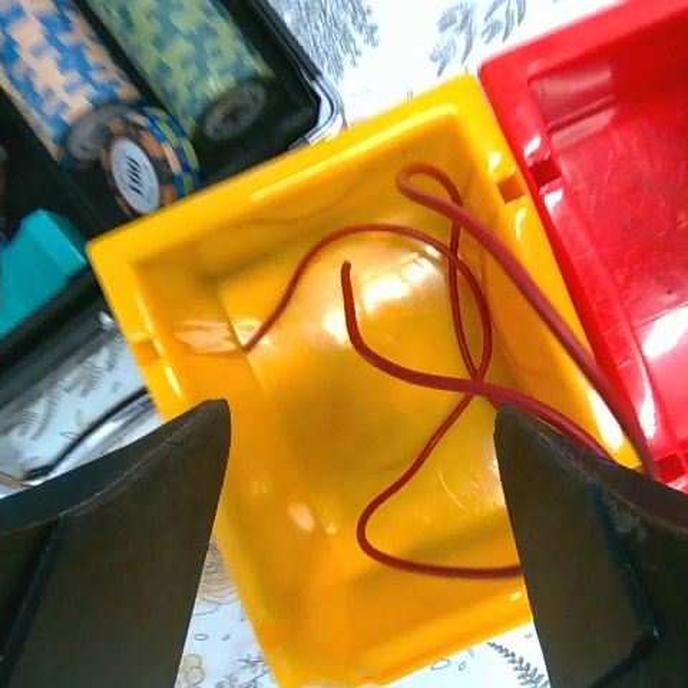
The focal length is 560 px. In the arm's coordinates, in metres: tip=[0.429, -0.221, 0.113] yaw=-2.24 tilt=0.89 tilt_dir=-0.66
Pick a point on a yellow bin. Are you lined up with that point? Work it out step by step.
Yellow bin: at (326, 433)
Spot straight below the gripper: (366, 394)
Gap right in the picture ≈ -0.016 m
Gap up in the picture ≈ -0.017 m
Picture right, in the arm's axes = (cos(yaw), sin(yaw)) = (cos(-2.24), sin(-2.24)) = (-0.620, -0.784)
Picture up, in the arm's axes = (-sin(yaw), cos(yaw)) = (0.784, -0.620)
Move = gap right × picture right + gap up × picture up = -0.016 × (-0.620, -0.784) + (-0.017) × (0.784, -0.620) = (-0.003, 0.023) m
Target = tip + move = (0.429, -0.221) + (-0.003, 0.023) = (0.426, -0.198) m
Length of the move = √((-0.003)² + 0.023²) = 0.023 m
Lined up (within 0.02 m)? 0.023 ≥ 0.02, so no
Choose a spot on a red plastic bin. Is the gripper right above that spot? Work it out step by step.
Red plastic bin: at (670, 125)
Spot straight below the gripper: (366, 394)
Gap right in the picture ≈ 0.122 m
Gap up in the picture ≈ 0.110 m
Picture right, in the arm's axes = (cos(yaw), sin(yaw)) = (cos(-2.24), sin(-2.24)) = (-0.620, -0.784)
Picture up, in the arm's axes = (-sin(yaw), cos(yaw)) = (0.784, -0.620)
Move = gap right × picture right + gap up × picture up = 0.122 × (-0.620, -0.784) + 0.110 × (0.784, -0.620) = (0.011, -0.164) m
Target = tip + move = (0.429, -0.221) + (0.011, -0.164) = (0.440, -0.385) m
Length of the move = √(0.011² + (-0.164)²) = 0.164 m
Lined up (within 0.02 m)? 0.164 ≥ 0.02, so no
